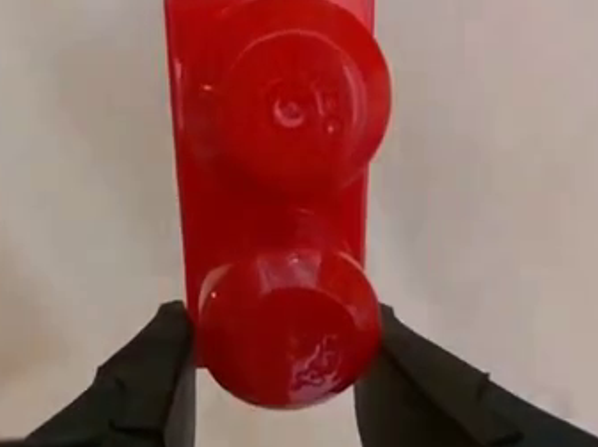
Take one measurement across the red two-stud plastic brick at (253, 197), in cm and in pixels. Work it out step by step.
Real size ~ 3.1 cm
Endpoints: (180, 202), (366, 190)
Apparent size = sqrt((366 - 180)**2 + (202 - 190)**2) = 186 px
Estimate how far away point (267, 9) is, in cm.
8.3
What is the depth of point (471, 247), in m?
0.24
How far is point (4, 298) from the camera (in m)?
0.24
